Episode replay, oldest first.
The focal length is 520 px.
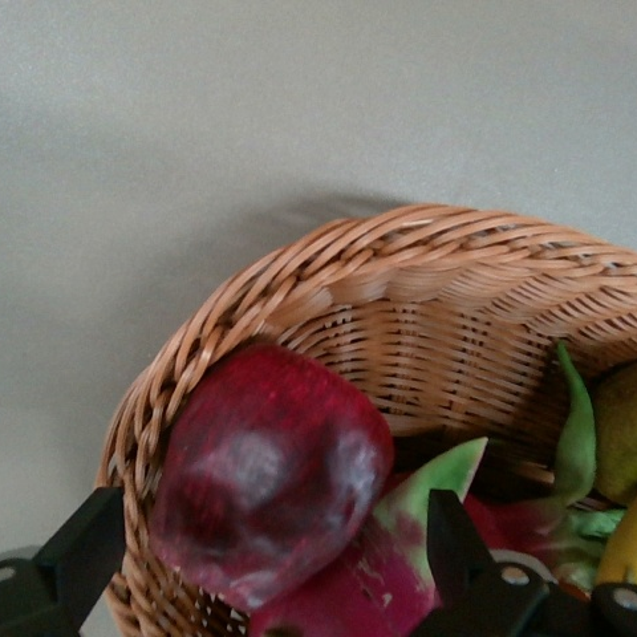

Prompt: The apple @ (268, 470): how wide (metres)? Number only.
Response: 0.065

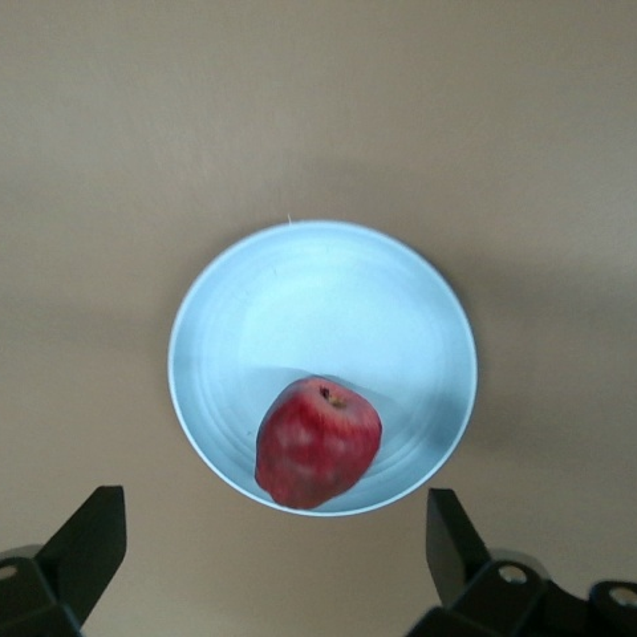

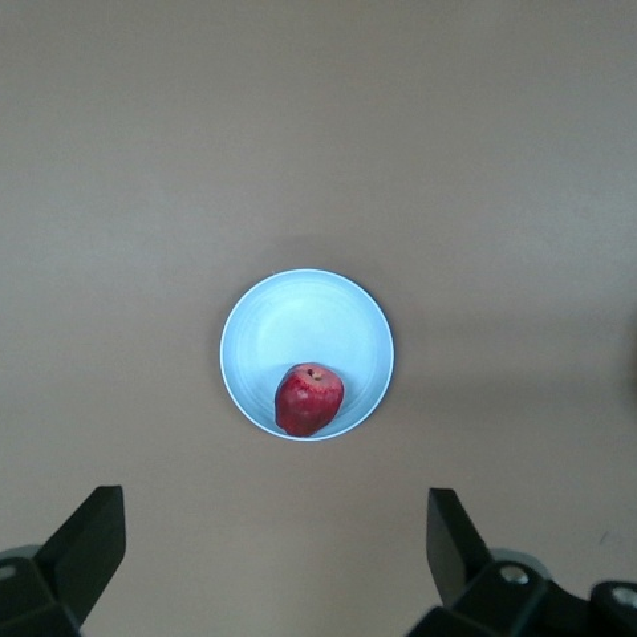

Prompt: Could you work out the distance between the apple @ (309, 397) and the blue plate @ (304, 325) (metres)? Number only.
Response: 0.091

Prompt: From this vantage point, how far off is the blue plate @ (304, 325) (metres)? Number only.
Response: 0.606

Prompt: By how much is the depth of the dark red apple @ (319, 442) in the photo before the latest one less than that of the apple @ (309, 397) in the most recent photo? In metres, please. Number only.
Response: 0.249

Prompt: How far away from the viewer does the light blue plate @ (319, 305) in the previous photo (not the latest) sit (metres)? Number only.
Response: 0.343

